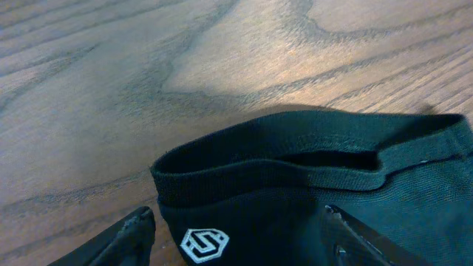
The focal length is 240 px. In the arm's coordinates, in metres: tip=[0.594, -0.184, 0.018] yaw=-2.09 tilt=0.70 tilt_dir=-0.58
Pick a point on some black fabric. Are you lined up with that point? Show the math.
Black fabric: pixel (247, 181)
Going straight down, the gripper lands at: (236, 218)
Gap right in the picture ≈ 0.004 m
Gap up in the picture ≈ 0.015 m
Picture right, in the arm's axes = (cos(yaw), sin(yaw)) = (cos(-2.09), sin(-2.09)) = (-0.496, -0.868)
Picture up, in the arm's axes = (-sin(yaw), cos(yaw)) = (0.868, -0.496)
Move = gap right · picture right + gap up · picture up = 0.004 · (-0.496, -0.868) + 0.015 · (0.868, -0.496) = (0.011, -0.011) m
New position = tip + move = (0.594, -0.184) + (0.011, -0.011) = (0.605, -0.195) m
Distance to move = √(0.011² + (-0.011)²) = 0.016 m
Lined up (within 0.02 m)? 0.016 < 0.02, so yes
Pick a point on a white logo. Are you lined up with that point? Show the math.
White logo: pixel (204, 242)
Going straight down, the gripper lands at: (236, 218)
Gap right in the picture ≈ -0.012 m
Gap up in the picture ≈ -0.009 m
Picture right, in the arm's axes = (cos(yaw), sin(yaw)) = (cos(-2.09), sin(-2.09)) = (-0.496, -0.868)
Picture up, in the arm's axes = (-sin(yaw), cos(yaw)) = (0.868, -0.496)
Move = gap right · picture right + gap up · picture up = -0.012 · (-0.496, -0.868) + (-0.009) · (0.868, -0.496) = (-0.002, 0.015) m
New position = tip + move = (0.594, -0.184) + (-0.002, 0.015) = (0.592, -0.169) m
Distance to move = √((-0.002)² + 0.015²) = 0.015 m
Lined up (within 0.02 m)? 0.015 < 0.02, so yes
